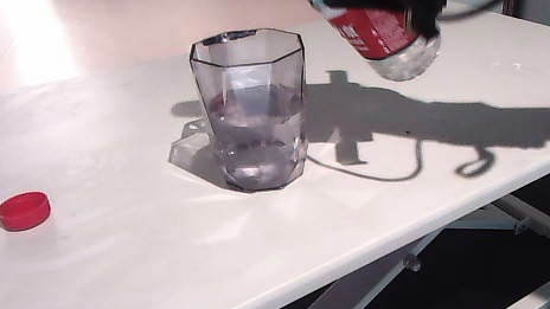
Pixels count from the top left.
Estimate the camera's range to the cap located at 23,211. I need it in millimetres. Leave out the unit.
376

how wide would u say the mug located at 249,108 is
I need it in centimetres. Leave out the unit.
6.9

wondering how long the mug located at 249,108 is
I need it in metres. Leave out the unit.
0.124

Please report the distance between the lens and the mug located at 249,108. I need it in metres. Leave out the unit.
0.370

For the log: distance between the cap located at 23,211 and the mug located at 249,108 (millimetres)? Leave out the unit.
174

